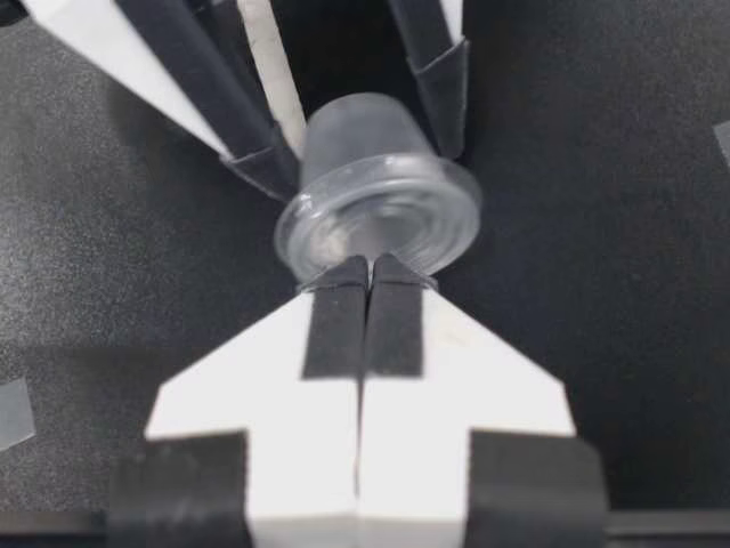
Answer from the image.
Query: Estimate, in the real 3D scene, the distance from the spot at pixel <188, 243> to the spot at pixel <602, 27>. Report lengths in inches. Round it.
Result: 5 inches.
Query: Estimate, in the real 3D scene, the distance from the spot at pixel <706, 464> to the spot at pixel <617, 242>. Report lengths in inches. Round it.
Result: 2 inches.
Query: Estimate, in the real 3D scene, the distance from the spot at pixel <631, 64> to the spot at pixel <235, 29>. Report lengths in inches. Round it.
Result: 4 inches.
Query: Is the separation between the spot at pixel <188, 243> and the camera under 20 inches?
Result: Yes.
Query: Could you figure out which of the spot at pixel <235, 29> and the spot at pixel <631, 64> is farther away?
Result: The spot at pixel <235, 29>.
